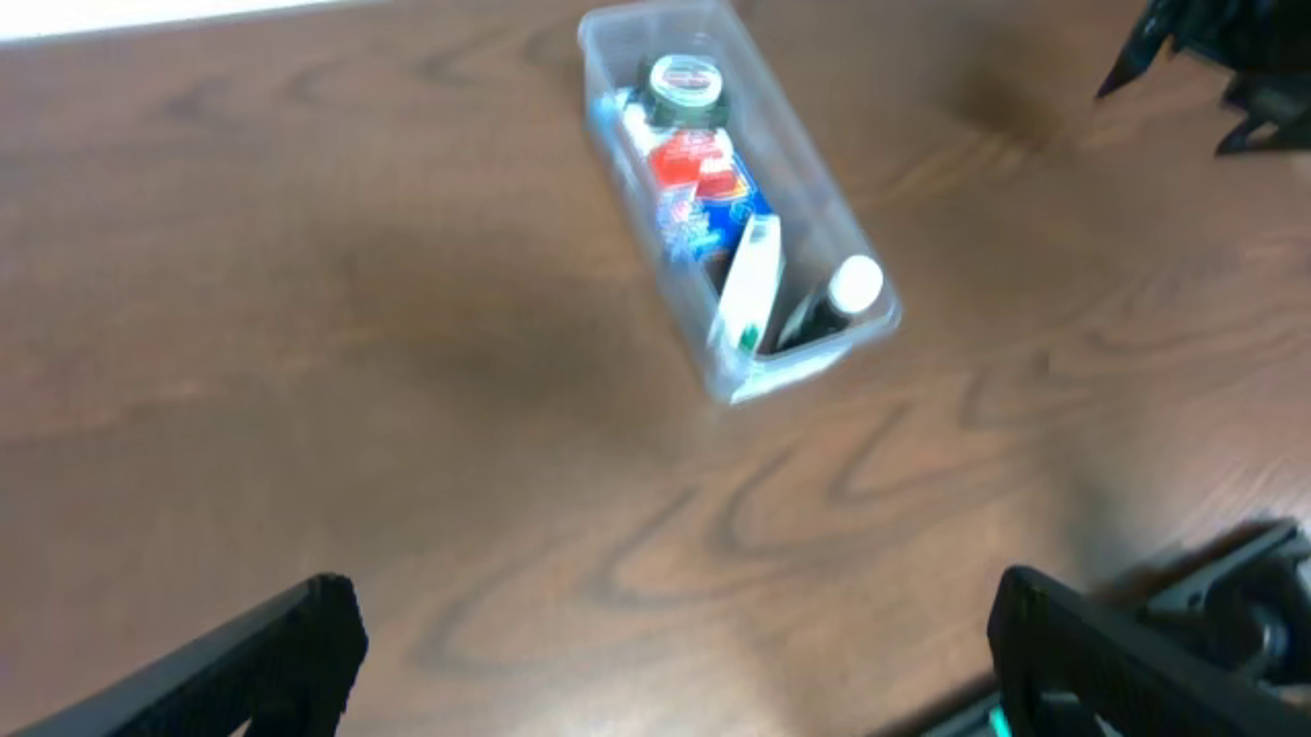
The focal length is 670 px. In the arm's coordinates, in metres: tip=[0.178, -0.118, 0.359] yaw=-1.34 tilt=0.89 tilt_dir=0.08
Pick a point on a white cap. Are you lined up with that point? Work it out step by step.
White cap: pixel (857, 277)
Where the gripper would land if lowered straight down: (547, 647)
Gap right in the image ≈ 0.178 m
Gap up in the image ≈ 0.226 m
Image right, in the arm's axes = (cos(yaw), sin(yaw)) = (cos(-1.34), sin(-1.34)) = (0.229, -0.973)
Image up, in the arm's axes = (-sin(yaw), cos(yaw)) = (0.973, 0.229)
Move = gap right × image right + gap up × image up = 0.178 × (0.229, -0.973) + 0.226 × (0.973, 0.229) = (0.261, -0.121) m
New position = tip + move = (0.178, -0.118) + (0.261, -0.121) = (0.439, -0.239) m
Distance to move = √(0.261² + (-0.121)²) = 0.288 m
Lined up (within 0.02 m)? 0.288 ≥ 0.02, so no
